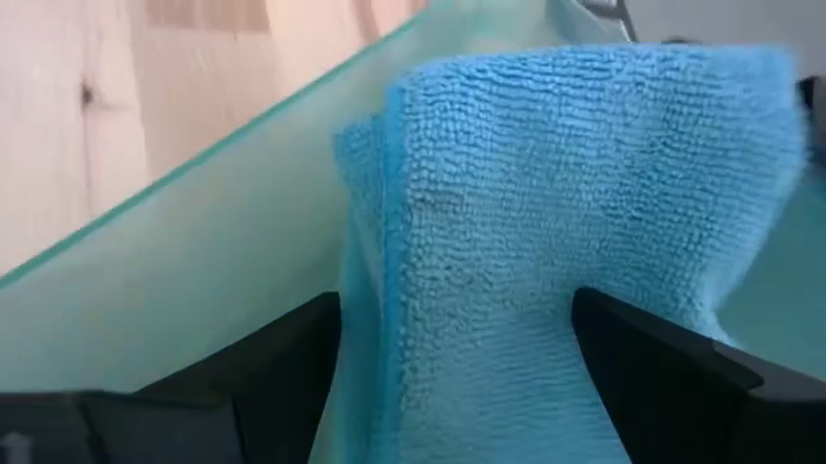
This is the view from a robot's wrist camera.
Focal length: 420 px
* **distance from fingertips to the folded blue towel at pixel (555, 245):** 1.2in
